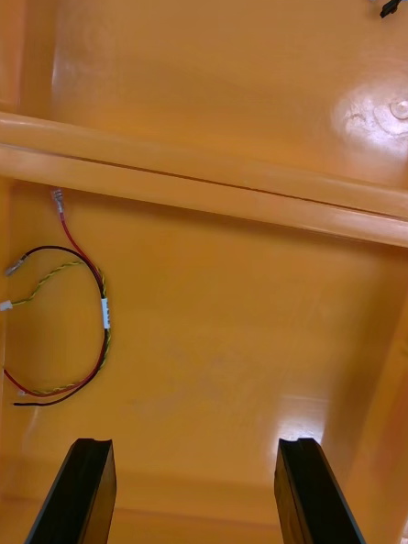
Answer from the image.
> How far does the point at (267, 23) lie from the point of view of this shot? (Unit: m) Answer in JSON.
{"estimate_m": 0.232}
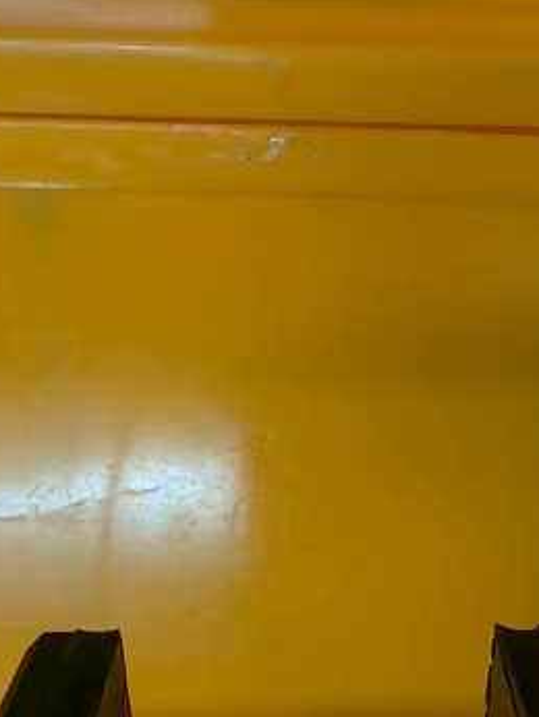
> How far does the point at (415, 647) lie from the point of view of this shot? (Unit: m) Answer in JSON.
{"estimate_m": 0.317}
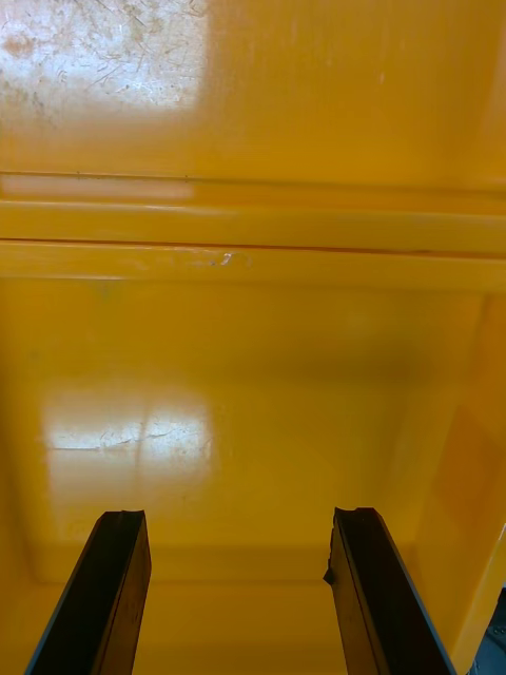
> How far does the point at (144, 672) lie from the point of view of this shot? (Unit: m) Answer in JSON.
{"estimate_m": 0.286}
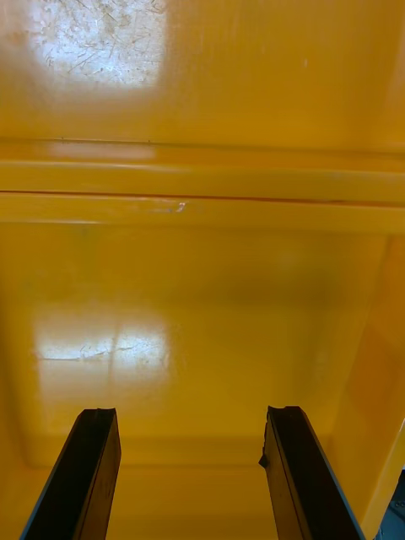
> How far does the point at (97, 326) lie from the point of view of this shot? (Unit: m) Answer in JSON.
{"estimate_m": 0.264}
